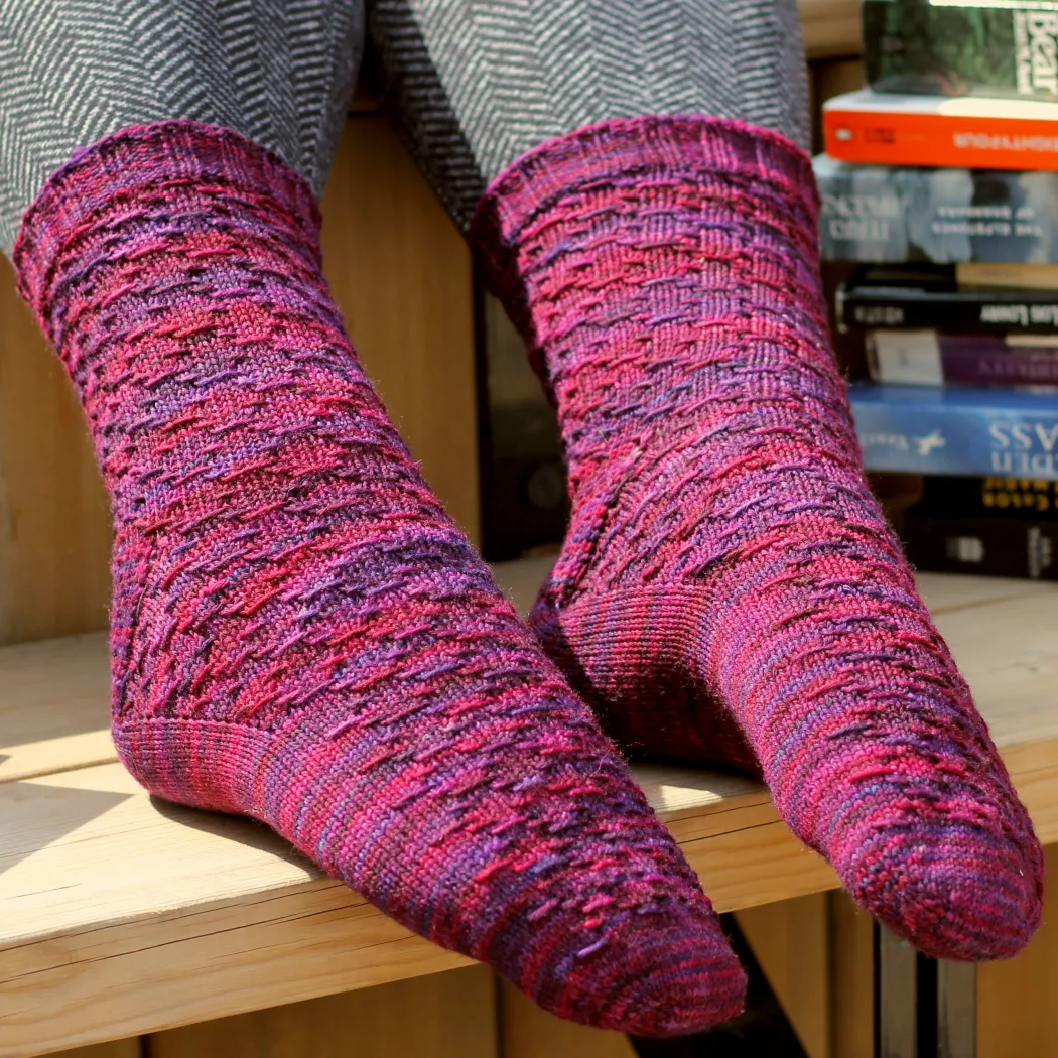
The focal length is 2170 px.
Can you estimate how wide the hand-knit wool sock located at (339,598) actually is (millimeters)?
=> 111 millimetres
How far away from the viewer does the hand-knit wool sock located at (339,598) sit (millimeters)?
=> 598 millimetres
